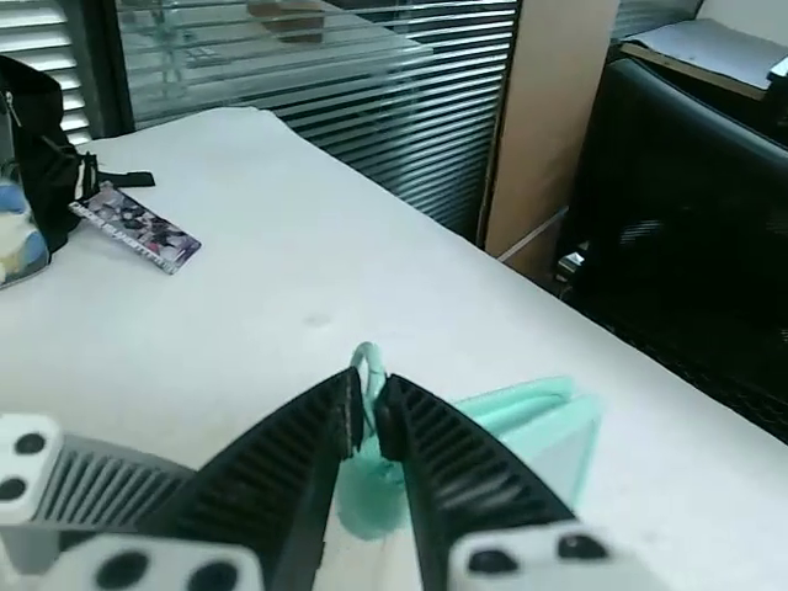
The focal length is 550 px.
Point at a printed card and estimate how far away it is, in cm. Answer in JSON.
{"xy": [137, 228], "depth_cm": 51.7}
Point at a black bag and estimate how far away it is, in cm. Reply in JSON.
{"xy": [31, 148], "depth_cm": 44.6}
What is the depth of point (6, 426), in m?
0.137
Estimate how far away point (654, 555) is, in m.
0.365
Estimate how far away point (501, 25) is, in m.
1.215
